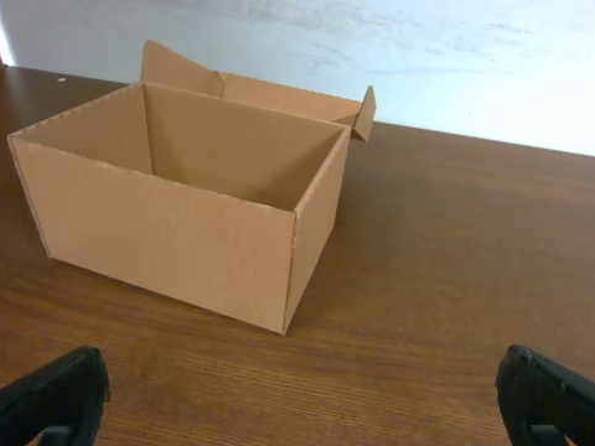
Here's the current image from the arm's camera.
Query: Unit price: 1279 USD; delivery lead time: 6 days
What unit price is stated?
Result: The stated unit price is 1279 USD.
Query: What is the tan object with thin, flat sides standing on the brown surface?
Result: A cardboard box
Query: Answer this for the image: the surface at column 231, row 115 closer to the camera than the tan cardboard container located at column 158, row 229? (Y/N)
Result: N
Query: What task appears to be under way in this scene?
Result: Handling a cardboard box
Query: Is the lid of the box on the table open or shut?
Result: Open
